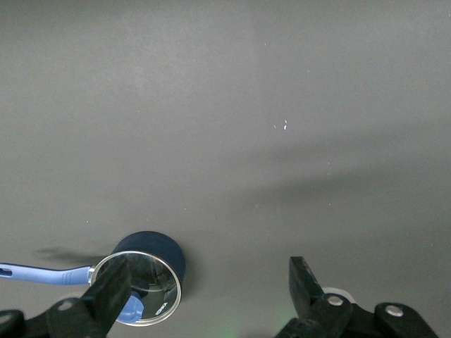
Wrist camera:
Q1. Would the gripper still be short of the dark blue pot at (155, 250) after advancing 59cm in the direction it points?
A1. No.

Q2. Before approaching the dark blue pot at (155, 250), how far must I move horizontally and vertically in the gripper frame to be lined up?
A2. Left 13.0cm / down 12.0cm.

